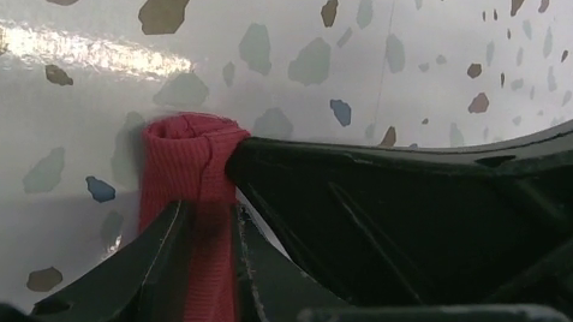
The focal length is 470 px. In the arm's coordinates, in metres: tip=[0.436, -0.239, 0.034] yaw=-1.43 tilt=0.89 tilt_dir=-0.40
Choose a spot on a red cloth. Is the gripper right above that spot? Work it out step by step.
Red cloth: at (187, 145)
Where the gripper would land: (202, 209)
Gap right in the image: about -0.005 m
Gap up in the image: about 0.022 m
Image right, in the arm's axes = (cos(yaw), sin(yaw)) = (cos(-1.43), sin(-1.43)) = (0.140, -0.990)
Image up, in the arm's axes = (-sin(yaw), cos(yaw)) = (0.990, 0.140)
Move = gap right * image right + gap up * image up = -0.005 * (0.140, -0.990) + 0.022 * (0.990, 0.140) = (0.021, 0.008) m
Goal = tip + move = (0.436, -0.239) + (0.021, 0.008) = (0.457, -0.231) m
Length of the move = sqrt(0.021^2 + 0.008^2) = 0.022 m
Lined up (within 0.02 m)? 0.022 >= 0.02, so no
